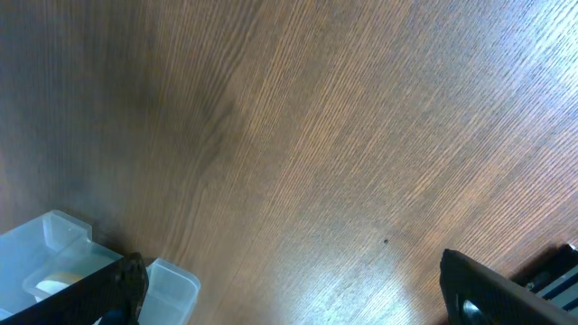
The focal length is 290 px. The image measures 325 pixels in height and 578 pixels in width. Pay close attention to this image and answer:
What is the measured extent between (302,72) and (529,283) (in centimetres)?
28.7

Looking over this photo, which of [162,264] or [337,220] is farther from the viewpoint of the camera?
[162,264]

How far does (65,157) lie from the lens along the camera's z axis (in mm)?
363

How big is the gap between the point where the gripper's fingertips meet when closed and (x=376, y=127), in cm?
18.6

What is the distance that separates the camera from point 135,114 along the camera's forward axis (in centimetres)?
30.9

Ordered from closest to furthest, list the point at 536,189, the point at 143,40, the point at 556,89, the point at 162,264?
the point at 556,89, the point at 536,189, the point at 143,40, the point at 162,264

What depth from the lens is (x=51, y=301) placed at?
6.7 centimetres

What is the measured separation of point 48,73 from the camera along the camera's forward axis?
0.32 m

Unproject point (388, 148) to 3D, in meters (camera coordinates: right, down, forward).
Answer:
(0.090, -0.011, 0.256)

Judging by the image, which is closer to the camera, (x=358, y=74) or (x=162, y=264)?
(x=358, y=74)

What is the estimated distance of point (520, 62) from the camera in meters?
0.21

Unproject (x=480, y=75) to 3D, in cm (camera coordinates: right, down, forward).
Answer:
(14.5, -6.4, 21.6)

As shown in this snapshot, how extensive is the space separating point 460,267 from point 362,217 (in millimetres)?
214

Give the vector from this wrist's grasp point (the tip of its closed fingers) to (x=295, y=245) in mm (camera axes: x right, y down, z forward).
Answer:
(11, 59, 233)

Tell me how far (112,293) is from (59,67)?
1.079 feet

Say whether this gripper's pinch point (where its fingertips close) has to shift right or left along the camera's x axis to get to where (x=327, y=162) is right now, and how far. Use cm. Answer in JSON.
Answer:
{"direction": "right", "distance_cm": 3.9}

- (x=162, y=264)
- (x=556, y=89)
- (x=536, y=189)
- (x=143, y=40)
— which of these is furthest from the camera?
(x=162, y=264)

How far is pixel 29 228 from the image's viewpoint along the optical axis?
0.41 meters

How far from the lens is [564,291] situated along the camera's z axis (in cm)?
25.7

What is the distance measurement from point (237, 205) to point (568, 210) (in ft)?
0.98

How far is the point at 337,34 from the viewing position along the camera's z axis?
0.23 metres

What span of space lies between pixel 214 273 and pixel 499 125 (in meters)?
0.35

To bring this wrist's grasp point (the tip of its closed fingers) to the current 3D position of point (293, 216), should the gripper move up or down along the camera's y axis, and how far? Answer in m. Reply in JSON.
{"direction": "down", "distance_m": 0.023}

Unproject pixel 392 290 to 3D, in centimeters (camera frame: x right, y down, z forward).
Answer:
(11.7, 14.2, 32.0)

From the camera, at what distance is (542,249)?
260 millimetres

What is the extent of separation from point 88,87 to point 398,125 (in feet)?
1.04

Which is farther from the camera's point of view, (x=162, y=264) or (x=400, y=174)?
(x=162, y=264)
